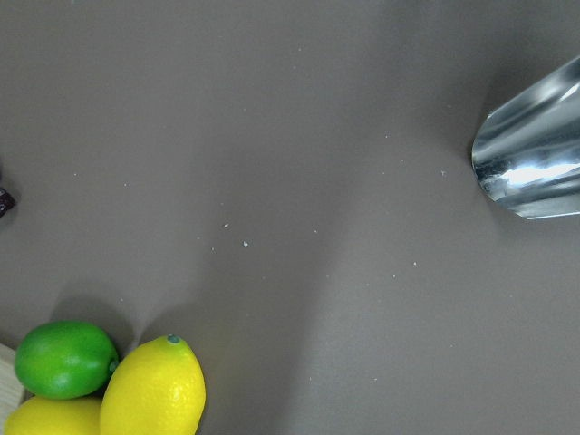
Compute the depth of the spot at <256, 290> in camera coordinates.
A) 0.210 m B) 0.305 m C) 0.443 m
B)
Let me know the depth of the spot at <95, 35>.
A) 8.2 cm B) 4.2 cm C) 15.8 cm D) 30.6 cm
D)
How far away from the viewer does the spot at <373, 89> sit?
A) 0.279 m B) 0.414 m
A)
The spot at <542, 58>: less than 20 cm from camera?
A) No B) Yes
A)
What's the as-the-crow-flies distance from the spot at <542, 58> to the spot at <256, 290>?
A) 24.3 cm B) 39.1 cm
A)
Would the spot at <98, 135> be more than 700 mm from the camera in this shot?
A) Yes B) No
B)
